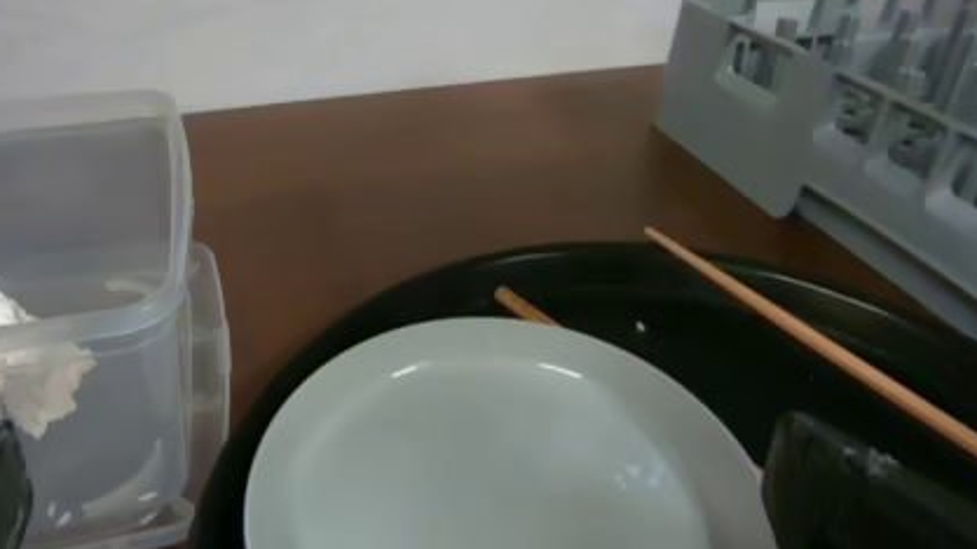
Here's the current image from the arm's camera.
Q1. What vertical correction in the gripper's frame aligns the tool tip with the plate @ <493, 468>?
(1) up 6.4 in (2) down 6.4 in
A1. (2) down 6.4 in

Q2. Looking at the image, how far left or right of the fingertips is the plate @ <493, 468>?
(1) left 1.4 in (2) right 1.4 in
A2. (2) right 1.4 in

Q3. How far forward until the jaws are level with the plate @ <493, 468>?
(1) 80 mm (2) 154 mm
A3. (2) 154 mm

